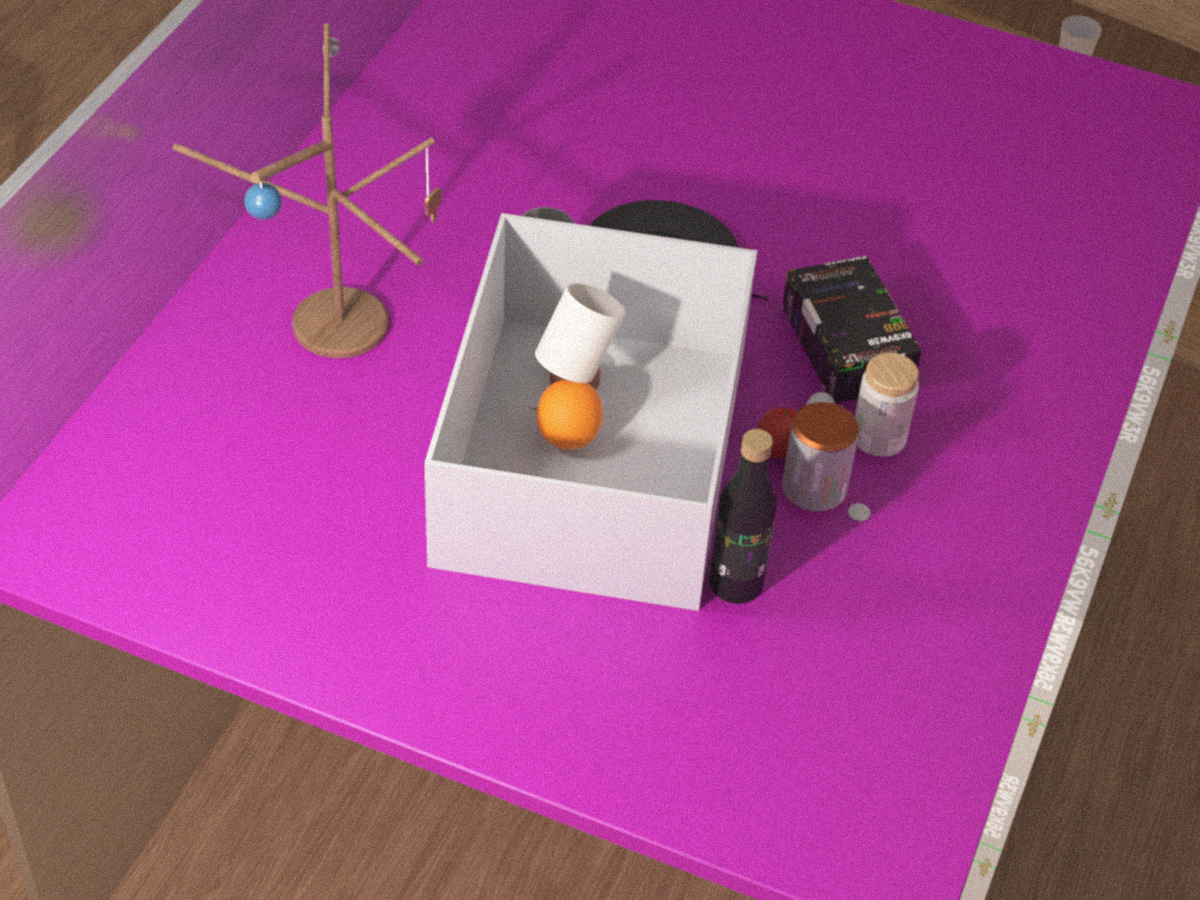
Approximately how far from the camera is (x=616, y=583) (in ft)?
7.29

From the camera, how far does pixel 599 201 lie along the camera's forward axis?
8.791 feet

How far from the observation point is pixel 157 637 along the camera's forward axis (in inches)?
85.64

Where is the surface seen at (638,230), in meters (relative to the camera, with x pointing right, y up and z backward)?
(0.049, 0.281, -2.636)

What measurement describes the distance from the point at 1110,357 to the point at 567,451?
690 millimetres

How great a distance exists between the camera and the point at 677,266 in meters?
2.41

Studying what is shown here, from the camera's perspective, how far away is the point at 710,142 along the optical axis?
109.09 inches

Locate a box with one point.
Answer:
[845, 322]

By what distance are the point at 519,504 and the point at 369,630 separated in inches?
8.45

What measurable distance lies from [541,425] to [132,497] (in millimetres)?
465

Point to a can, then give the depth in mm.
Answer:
[820, 456], 2262 mm

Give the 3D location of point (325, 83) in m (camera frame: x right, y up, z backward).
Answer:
(-0.306, 0.409, -2.297)

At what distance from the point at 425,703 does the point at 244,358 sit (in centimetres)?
55.1

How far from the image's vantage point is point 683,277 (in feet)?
7.93

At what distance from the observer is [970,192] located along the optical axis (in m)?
2.73

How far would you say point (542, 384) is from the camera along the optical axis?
96.34 inches

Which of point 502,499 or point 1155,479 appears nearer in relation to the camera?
point 502,499

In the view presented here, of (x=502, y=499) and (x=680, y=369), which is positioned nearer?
(x=502, y=499)

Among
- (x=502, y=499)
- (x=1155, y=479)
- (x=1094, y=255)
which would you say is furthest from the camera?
(x=1155, y=479)
